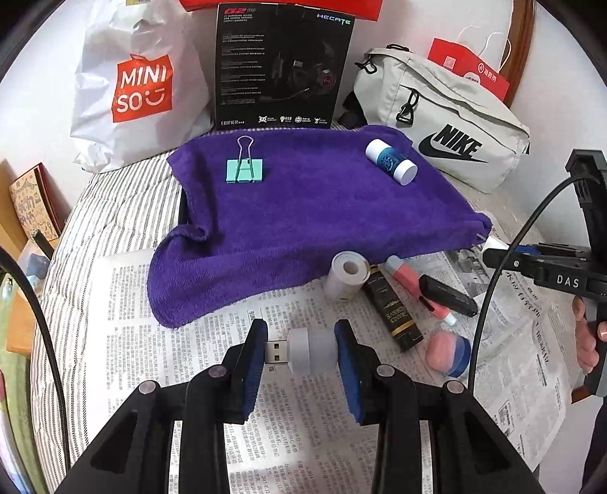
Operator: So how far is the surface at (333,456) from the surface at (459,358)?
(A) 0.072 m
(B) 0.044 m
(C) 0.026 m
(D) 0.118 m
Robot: D
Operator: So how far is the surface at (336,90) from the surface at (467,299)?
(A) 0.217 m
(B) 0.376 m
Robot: B
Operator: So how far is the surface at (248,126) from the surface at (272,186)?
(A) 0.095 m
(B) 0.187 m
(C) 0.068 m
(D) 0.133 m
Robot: B
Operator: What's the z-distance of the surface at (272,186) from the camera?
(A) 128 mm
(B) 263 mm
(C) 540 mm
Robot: B
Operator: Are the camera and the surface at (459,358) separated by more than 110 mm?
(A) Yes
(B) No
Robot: A
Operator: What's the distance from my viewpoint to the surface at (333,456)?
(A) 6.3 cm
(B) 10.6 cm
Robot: B
